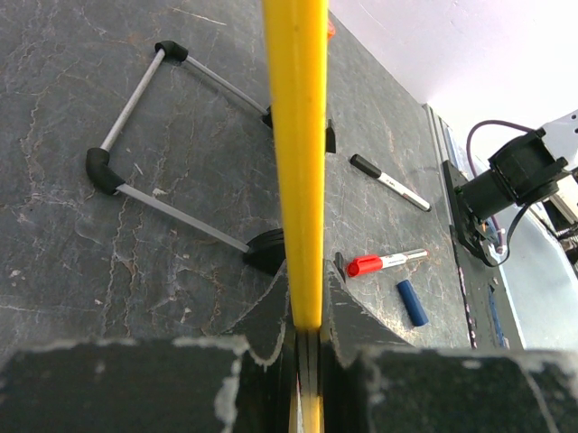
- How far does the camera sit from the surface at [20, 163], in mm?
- 190 mm
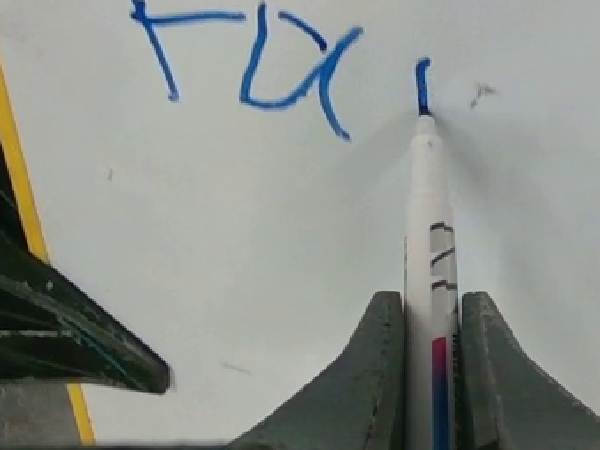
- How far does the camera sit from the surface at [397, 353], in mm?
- 110 mm
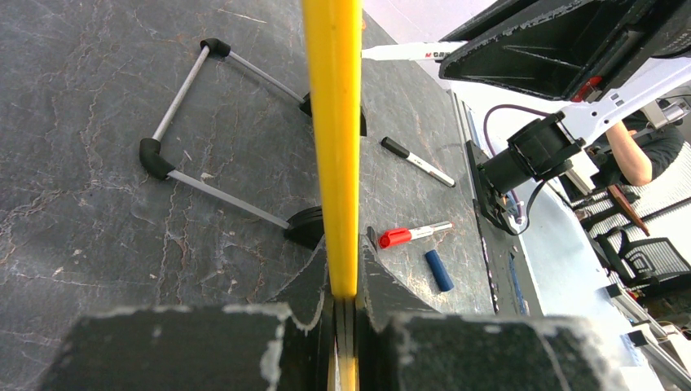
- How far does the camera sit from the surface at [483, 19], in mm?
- 206 mm
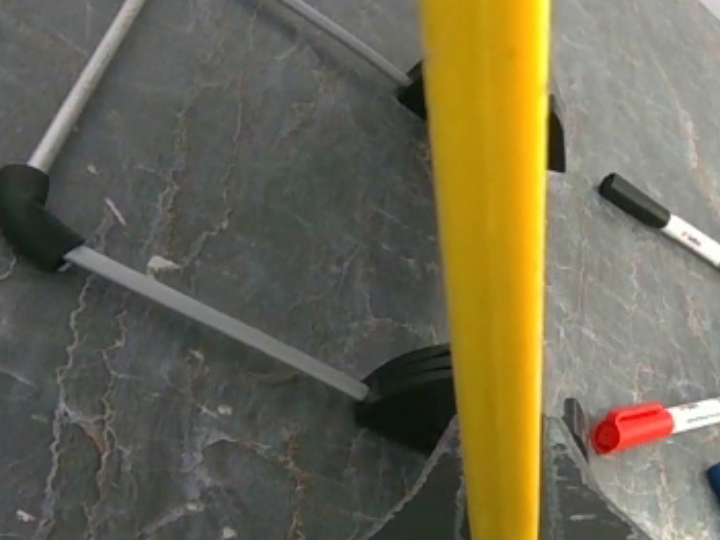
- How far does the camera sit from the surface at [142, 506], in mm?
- 197 mm
